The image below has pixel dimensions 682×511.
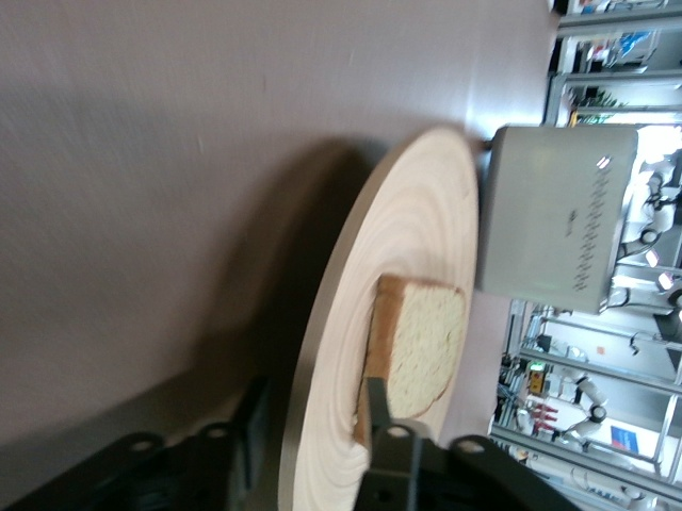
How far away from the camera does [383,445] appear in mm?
112

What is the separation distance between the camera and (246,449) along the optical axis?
0.124 metres

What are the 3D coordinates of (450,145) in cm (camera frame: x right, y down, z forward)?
(7.1, -7.7, 27.6)

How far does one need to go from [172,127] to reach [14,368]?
0.273ft

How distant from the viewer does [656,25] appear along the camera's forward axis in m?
0.939

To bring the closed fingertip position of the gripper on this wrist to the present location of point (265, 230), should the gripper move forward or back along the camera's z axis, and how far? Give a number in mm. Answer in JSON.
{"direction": "forward", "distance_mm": 22}

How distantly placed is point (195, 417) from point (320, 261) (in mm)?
102

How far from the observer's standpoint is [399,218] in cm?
24.6

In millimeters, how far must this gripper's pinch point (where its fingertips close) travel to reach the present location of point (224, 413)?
46

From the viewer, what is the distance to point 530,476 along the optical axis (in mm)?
97

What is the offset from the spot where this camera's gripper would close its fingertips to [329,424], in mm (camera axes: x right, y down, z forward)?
(3, 25, 54)

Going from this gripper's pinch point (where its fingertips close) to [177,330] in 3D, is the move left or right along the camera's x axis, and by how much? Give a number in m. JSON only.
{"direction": "left", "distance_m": 0.051}

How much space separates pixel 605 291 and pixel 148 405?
21.34 inches

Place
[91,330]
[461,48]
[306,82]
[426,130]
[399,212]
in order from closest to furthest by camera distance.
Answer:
[91,330], [306,82], [399,212], [426,130], [461,48]

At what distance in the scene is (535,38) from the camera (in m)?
0.797

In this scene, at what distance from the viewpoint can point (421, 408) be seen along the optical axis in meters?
0.327

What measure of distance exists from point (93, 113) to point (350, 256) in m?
0.103

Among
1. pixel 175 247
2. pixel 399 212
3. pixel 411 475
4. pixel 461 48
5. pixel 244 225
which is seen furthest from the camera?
pixel 461 48

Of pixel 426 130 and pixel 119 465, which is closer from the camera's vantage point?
pixel 119 465

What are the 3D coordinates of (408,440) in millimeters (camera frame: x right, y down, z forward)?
(18, 50, 114)

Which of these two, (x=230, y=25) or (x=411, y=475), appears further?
(x=230, y=25)

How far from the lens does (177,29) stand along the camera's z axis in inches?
5.18

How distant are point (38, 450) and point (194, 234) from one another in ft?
0.259

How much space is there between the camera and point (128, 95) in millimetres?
121

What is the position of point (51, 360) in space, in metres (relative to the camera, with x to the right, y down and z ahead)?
(-0.082, 0.028, 0.114)

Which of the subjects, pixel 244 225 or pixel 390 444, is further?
pixel 244 225

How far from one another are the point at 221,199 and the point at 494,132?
476mm
